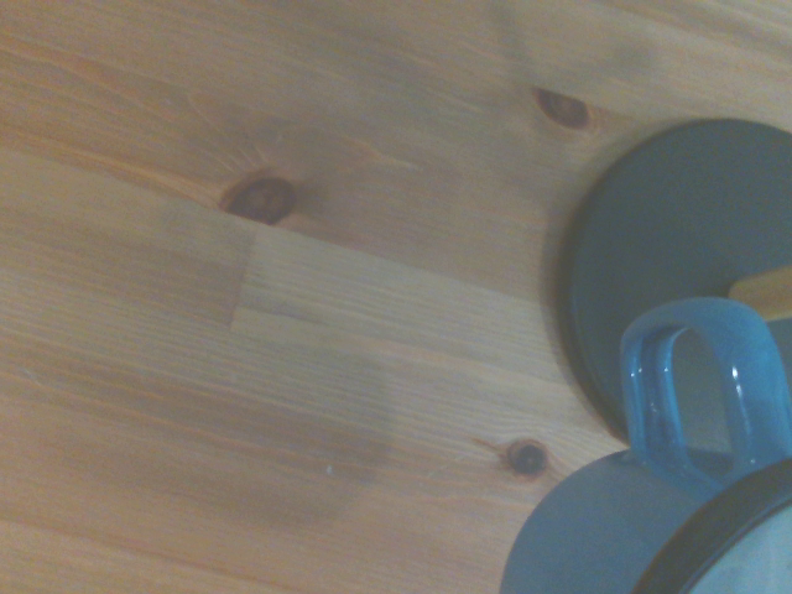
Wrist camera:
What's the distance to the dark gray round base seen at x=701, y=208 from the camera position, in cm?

In camera coordinates, the dark gray round base seen at x=701, y=208 has a depth of 32.6 cm.

